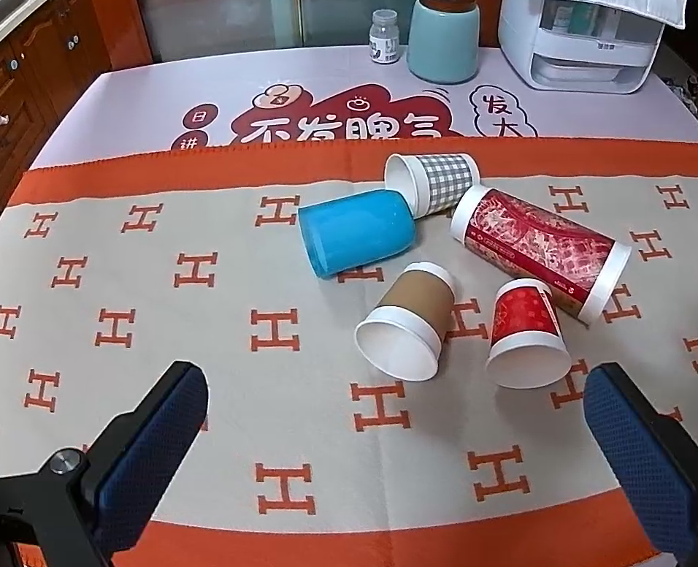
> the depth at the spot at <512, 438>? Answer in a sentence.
The spot at <512, 438> appears at a camera distance of 35.9 centimeters.
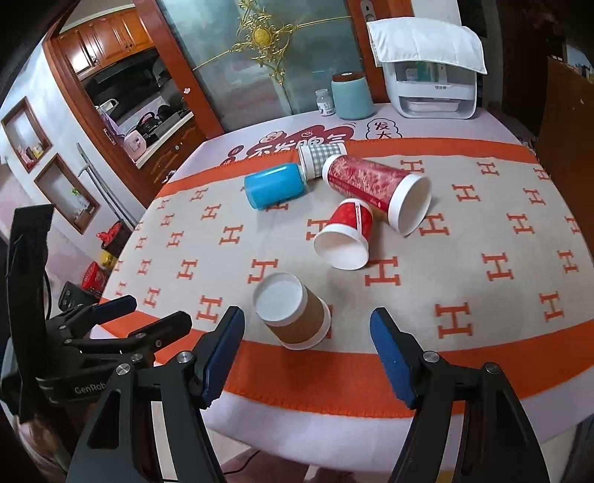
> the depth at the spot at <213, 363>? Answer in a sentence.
The spot at <213, 363> appears at a camera distance of 7.7 centimeters.
